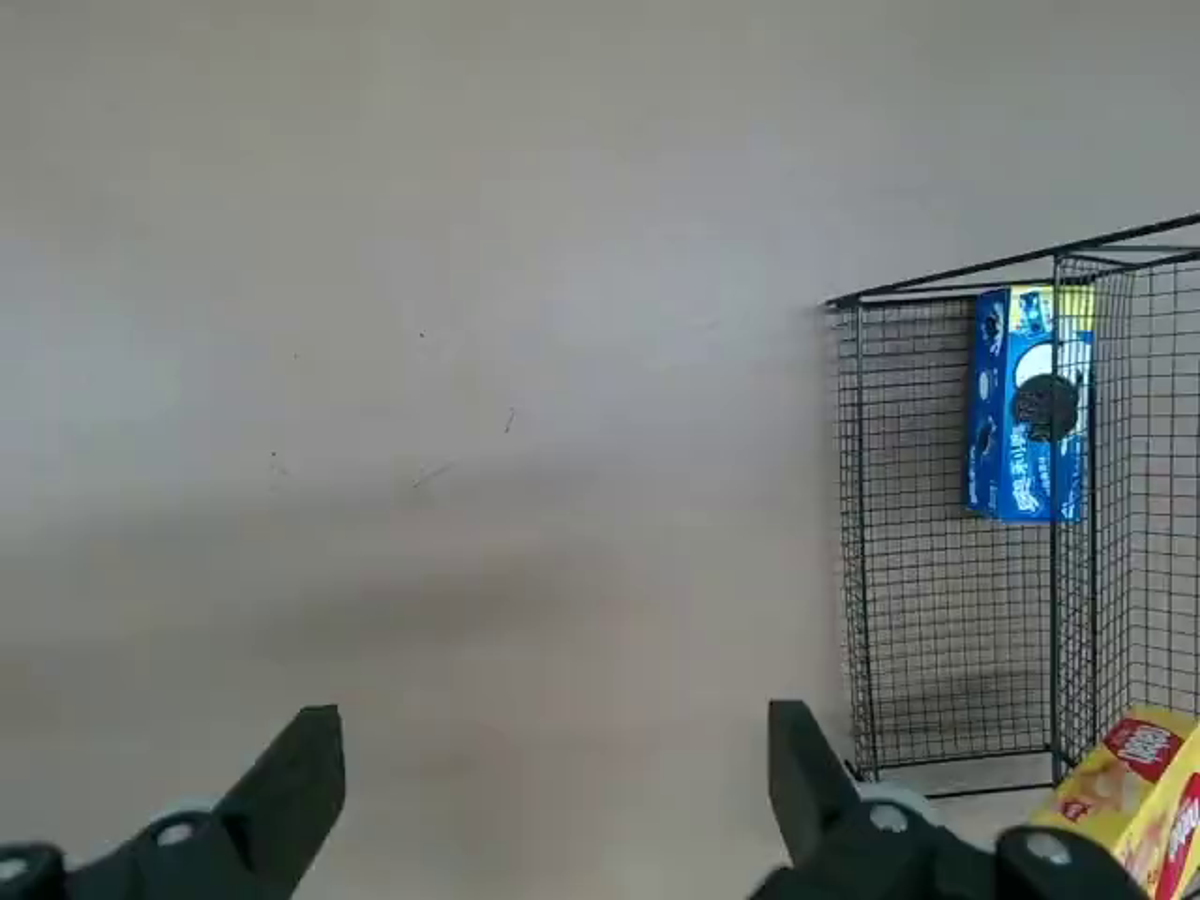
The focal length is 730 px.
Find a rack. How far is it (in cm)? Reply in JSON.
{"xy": [949, 720], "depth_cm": 61.4}
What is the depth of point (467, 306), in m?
0.575
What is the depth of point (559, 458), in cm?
58.9
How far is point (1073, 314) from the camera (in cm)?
51.8
